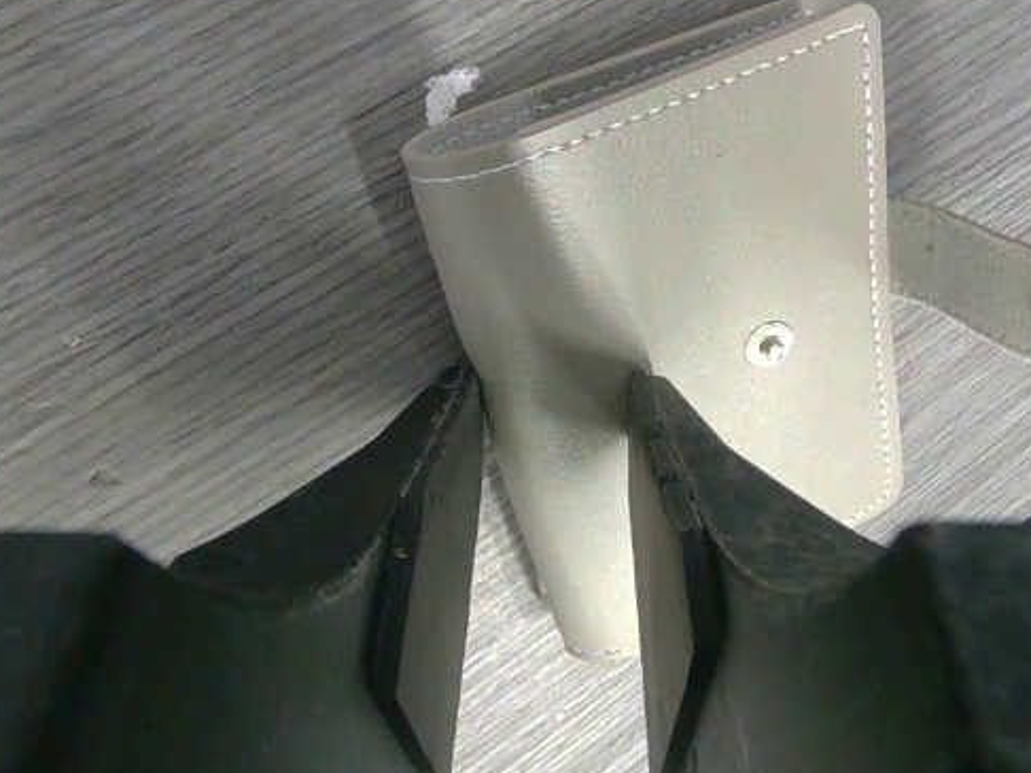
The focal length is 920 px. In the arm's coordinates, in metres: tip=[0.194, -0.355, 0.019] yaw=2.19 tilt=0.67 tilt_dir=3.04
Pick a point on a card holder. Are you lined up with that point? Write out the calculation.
Card holder: at (726, 192)
Where the gripper would land if lowered straight down: (544, 391)
Offset right in the image ≈ 0.024 m
Offset up in the image ≈ 0.033 m
Image right, in the arm's axes = (cos(yaw), sin(yaw)) = (cos(2.19), sin(2.19)) = (-0.580, 0.814)
Image up, in the arm's axes = (-sin(yaw), cos(yaw)) = (-0.814, -0.580)
Move = offset right × image right + offset up × image up = 0.024 × (-0.580, 0.814) + 0.033 × (-0.814, -0.580) = (-0.041, 0.000) m
Goal = tip + move = (0.194, -0.355) + (-0.041, 0.000) = (0.153, -0.355) m
Distance to move = √((-0.041)² + 0.000²) = 0.041 m
Lined up (within 0.02 m)? 0.041 ≥ 0.02, so no
